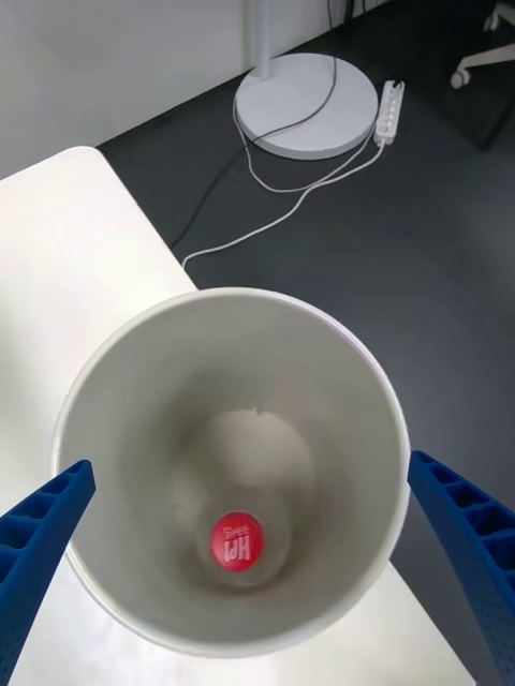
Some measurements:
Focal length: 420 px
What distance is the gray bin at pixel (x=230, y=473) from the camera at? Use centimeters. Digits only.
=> 45.1
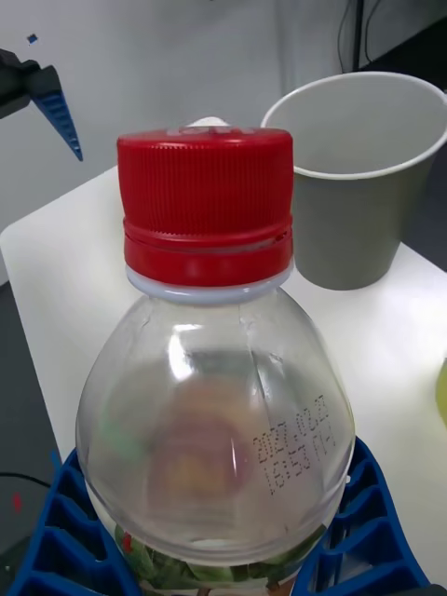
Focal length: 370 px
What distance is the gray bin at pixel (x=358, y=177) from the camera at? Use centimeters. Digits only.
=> 36.0
